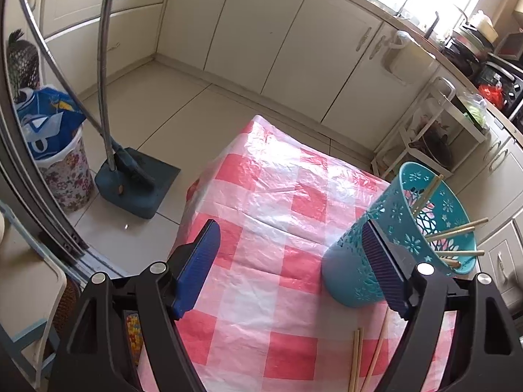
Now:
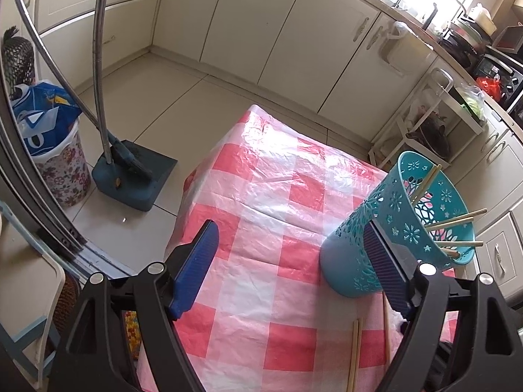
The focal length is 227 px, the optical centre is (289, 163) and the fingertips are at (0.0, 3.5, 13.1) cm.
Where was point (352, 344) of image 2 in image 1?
[352, 353]
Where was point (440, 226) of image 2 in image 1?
[441, 236]
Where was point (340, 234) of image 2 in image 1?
[342, 244]
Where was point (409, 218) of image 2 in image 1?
[410, 229]
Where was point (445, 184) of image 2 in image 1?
[447, 194]
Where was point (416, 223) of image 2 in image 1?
[417, 233]
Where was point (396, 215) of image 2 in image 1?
[398, 226]
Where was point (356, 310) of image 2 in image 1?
[357, 320]
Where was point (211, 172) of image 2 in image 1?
[214, 182]
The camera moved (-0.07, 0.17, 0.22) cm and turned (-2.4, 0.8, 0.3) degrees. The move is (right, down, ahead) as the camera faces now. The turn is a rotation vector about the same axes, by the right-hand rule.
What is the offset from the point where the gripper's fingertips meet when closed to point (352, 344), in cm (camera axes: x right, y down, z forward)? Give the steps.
Same point in image 1: (352, 353)
Lens distortion: too large to triangulate
Estimated depth ≈ 19.8 cm
Right of the camera ≈ 7.4 cm
Down from the camera ≈ 21.6 cm
Offset = (right, down, depth) − fingertips = (7.4, 21.6, 19.8) − (0.0, 3.5, 13.1) = (7.4, 18.1, 6.7) cm
Would closing now pinch that exact spot? no
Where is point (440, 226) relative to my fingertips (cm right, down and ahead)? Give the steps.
Same point in image 1: (441, 236)
Lens distortion: too large to triangulate
Estimated depth ≈ 20.6 cm
Right of the camera ≈ 16.9 cm
Down from the camera ≈ 7.1 cm
Offset = (right, down, depth) − fingertips = (16.9, 7.1, 20.6) − (0.0, 3.5, 13.1) = (16.9, 3.6, 7.5) cm
Would closing now pinch that exact spot? no
